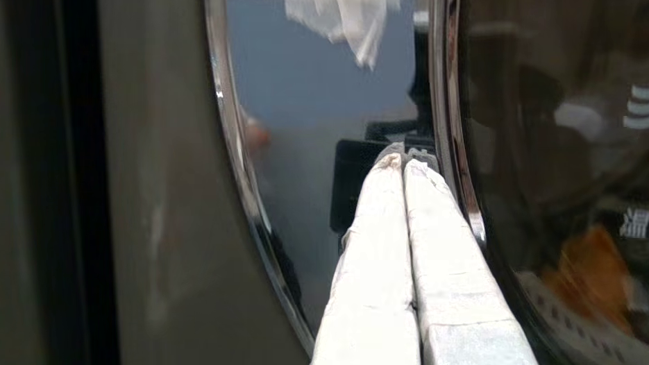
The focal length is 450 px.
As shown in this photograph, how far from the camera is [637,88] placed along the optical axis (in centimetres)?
16.4

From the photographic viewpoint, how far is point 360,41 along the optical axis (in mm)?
177

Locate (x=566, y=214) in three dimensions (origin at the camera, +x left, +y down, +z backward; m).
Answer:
(-0.102, 0.013, -0.183)

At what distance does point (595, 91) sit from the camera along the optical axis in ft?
0.552

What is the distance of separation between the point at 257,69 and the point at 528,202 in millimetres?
125

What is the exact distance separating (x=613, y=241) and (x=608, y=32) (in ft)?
0.278

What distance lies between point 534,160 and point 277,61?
11.1 cm

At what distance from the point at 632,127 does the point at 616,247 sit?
0.168 ft

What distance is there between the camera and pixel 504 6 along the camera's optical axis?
6.46 inches

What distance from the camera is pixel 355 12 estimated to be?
175mm

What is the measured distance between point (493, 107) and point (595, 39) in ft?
0.143

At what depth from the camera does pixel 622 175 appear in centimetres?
17.4

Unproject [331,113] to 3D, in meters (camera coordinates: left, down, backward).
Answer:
(-0.003, -0.028, -0.187)

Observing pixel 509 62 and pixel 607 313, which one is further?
pixel 607 313

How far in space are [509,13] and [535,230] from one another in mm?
88

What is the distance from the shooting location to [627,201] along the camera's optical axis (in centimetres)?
17.6

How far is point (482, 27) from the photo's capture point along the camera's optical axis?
6.56 inches

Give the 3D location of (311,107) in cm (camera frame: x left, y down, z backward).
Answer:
(0.5, -3.0, -18.8)

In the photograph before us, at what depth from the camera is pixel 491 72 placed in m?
0.171
